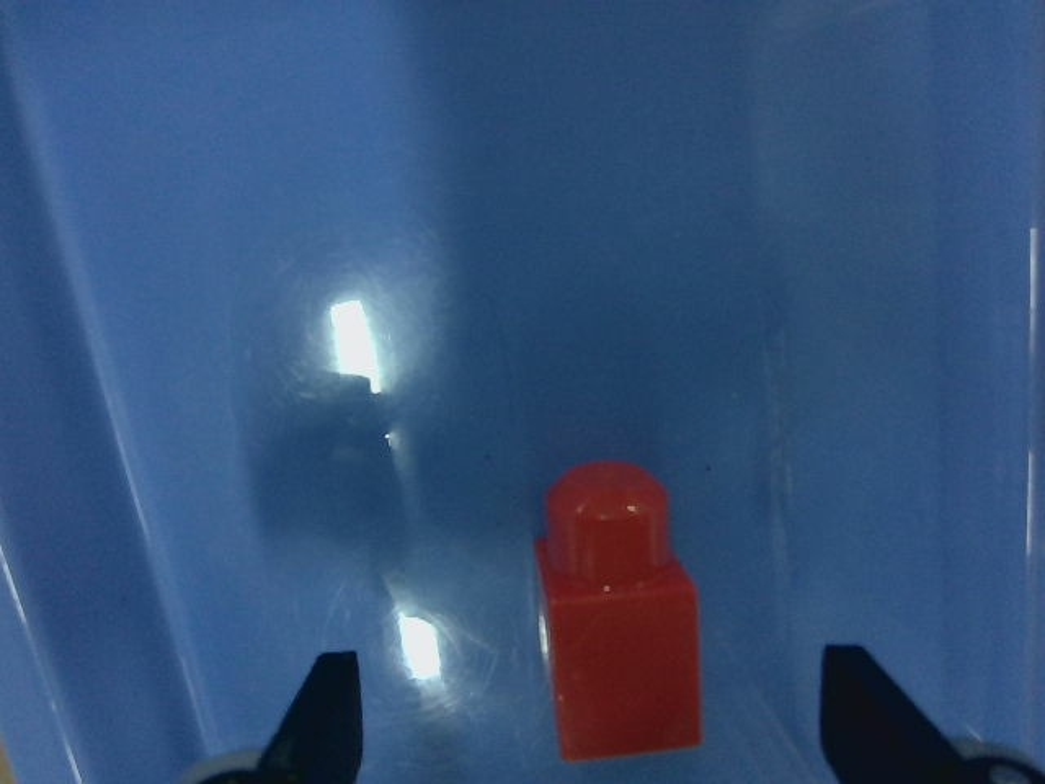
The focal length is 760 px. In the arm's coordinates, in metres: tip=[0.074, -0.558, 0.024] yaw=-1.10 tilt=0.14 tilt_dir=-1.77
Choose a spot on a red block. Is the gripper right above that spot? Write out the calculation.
Red block: pixel (618, 592)
Going straight down, the gripper lands at: (585, 666)
Error right in the picture ≈ 0.007 m
Error up in the picture ≈ 0.016 m
Picture right, in the arm's axes = (cos(yaw), sin(yaw)) = (cos(-1.10), sin(-1.10)) = (0.454, -0.891)
Picture up, in the arm's axes = (-sin(yaw), cos(yaw)) = (0.891, 0.454)
Move = error right · picture right + error up · picture up = 0.007 · (0.454, -0.891) + 0.016 · (0.891, 0.454) = (0.017, 0.001) m
Target = tip + move = (0.074, -0.558) + (0.017, 0.001) = (0.091, -0.557) m
Distance to move = √(0.017² + 0.001²) = 0.017 m
Lined up (within 0.02 m)? 0.017 < 0.02, so yes
